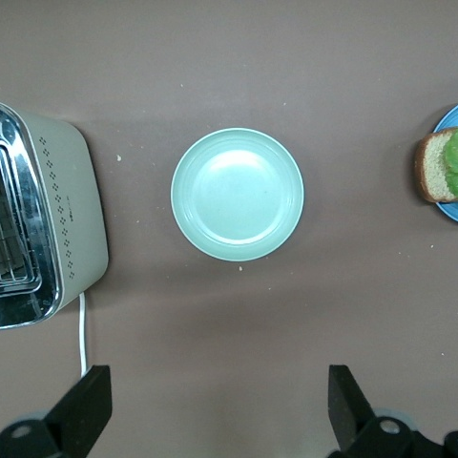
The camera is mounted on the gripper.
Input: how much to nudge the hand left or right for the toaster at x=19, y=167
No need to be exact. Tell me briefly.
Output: Should be 9in left.
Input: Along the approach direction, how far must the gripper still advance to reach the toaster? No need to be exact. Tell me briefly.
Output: 9in along the approach axis.
